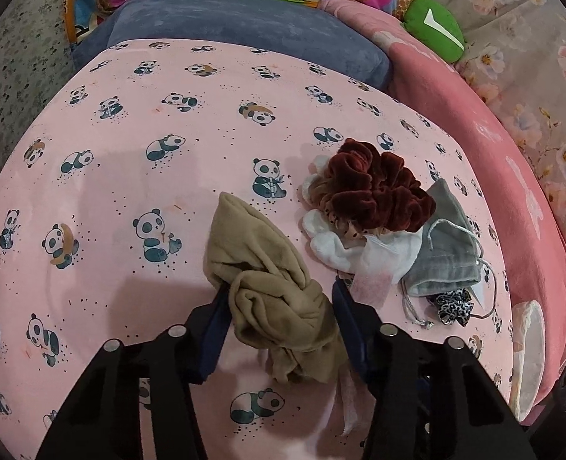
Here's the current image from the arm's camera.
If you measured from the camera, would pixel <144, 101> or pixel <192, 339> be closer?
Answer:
pixel <192, 339>
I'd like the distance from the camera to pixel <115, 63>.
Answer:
7.3 inches
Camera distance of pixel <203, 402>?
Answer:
4.0 inches
